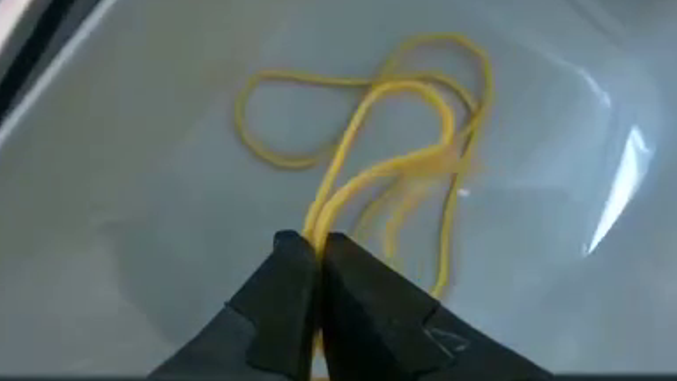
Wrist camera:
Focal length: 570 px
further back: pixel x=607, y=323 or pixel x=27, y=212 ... pixel x=607, y=323
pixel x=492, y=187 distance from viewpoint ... 18cm
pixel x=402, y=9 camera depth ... 17cm
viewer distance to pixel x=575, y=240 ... 18cm
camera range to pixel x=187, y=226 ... 18cm
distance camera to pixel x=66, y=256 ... 16cm
